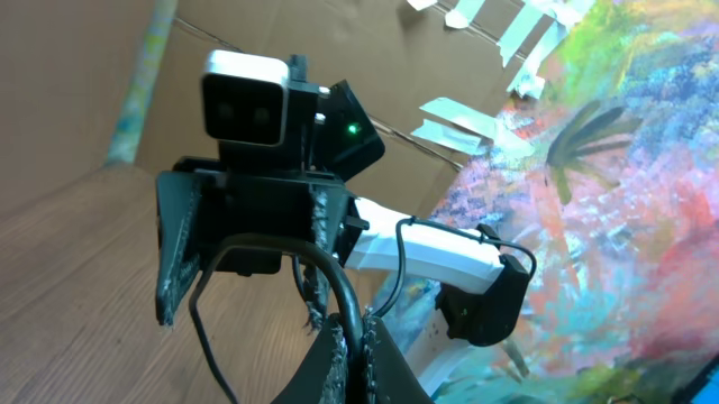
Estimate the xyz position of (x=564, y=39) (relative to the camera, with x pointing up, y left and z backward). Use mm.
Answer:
(390, -487, -865)

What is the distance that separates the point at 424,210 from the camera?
1.055 m

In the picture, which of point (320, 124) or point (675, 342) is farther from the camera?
point (675, 342)

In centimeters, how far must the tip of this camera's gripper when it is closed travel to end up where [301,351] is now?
75.4

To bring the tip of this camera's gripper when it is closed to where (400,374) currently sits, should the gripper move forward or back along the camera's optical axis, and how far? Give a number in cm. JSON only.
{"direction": "back", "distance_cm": 3.2}

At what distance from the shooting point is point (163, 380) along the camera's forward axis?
23.18 inches

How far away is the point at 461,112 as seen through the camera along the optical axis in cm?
93.5

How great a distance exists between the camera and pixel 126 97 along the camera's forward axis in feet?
2.940

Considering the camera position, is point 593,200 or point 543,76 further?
point 593,200

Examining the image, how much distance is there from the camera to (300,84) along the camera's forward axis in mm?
196

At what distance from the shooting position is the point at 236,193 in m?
0.222

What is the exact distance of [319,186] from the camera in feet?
0.730

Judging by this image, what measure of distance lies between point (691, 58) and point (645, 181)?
0.320m

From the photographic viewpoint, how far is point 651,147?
0.975 metres

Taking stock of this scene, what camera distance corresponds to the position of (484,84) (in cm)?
90.7

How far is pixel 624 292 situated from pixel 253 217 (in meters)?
1.348

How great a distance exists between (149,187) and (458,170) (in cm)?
83.7

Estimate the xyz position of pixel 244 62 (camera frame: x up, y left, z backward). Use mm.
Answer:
(73, 60, -188)

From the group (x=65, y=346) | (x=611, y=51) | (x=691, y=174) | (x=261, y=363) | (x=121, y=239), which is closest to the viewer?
(x=65, y=346)

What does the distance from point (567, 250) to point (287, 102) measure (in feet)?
3.806

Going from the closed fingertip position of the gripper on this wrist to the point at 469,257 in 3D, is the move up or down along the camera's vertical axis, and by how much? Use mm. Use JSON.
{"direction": "down", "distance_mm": 27}

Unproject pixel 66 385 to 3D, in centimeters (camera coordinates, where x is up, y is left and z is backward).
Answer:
(-26.3, 42.1, -51.9)

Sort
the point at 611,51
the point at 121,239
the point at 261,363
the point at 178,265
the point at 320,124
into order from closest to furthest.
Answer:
the point at 178,265 → the point at 320,124 → the point at 261,363 → the point at 121,239 → the point at 611,51

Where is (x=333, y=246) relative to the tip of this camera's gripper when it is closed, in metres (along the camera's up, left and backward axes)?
(0.011, 0.014, -0.097)

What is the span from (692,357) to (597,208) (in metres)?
0.740

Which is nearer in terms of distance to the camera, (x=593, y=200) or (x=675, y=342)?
(x=593, y=200)

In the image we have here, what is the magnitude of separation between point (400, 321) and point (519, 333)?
0.418 meters
